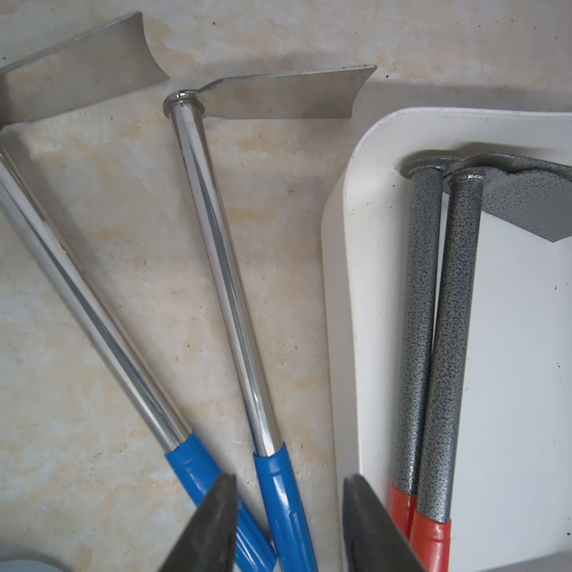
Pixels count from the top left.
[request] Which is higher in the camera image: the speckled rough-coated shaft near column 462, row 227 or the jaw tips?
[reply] the speckled rough-coated shaft near column 462, row 227
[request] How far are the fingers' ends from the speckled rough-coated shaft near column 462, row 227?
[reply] 21.1cm
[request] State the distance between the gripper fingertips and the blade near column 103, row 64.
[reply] 24.0cm
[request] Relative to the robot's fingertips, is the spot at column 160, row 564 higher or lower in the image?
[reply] lower
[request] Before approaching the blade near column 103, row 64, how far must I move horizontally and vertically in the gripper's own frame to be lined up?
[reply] 10.9cm to the left; 11.8cm up
